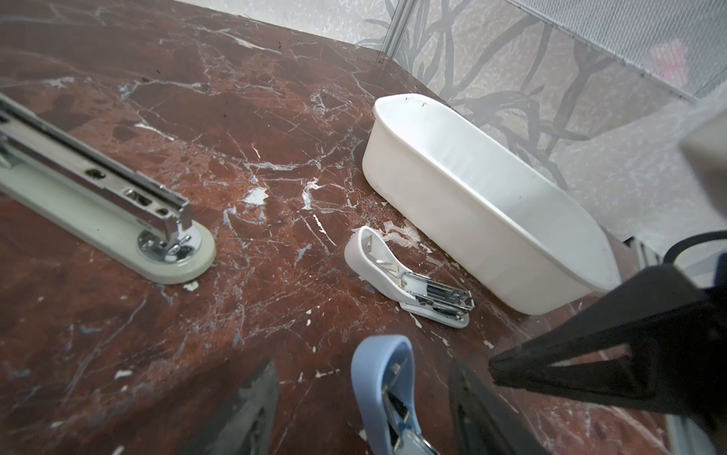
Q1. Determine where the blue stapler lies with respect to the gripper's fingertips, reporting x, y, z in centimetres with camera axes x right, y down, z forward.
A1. 0.6, -0.4, -0.4

